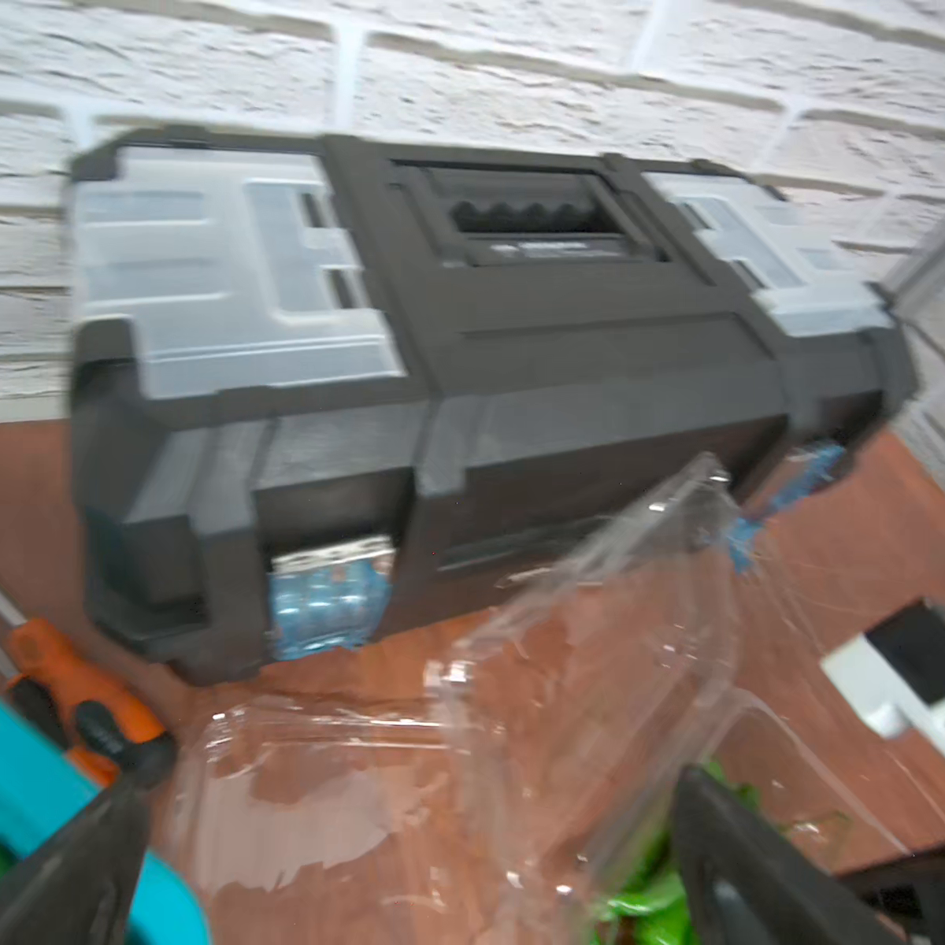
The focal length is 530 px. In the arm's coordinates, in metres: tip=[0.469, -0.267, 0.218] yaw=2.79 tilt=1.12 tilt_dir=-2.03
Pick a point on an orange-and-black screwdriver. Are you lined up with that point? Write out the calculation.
Orange-and-black screwdriver: pixel (80, 695)
Where the gripper would land if lowered vertically: (331, 859)
Error right in the image ≈ -0.123 m
Error up in the image ≈ 0.058 m
Image right, in the arm's axes = (cos(yaw), sin(yaw)) = (cos(2.79), sin(2.79)) = (-0.939, 0.344)
Image up, in the arm's axes = (-sin(yaw), cos(yaw)) = (-0.344, -0.939)
Move = error right × image right + error up × image up = -0.123 × (-0.939, 0.344) + 0.058 × (-0.344, -0.939) = (0.096, -0.097) m
Target = tip + move = (0.469, -0.267) + (0.096, -0.097) = (0.565, -0.364) m
Length of the move = √(0.096² + (-0.097)²) = 0.136 m
Lined up (within 0.02 m)? 0.136 ≥ 0.02, so no
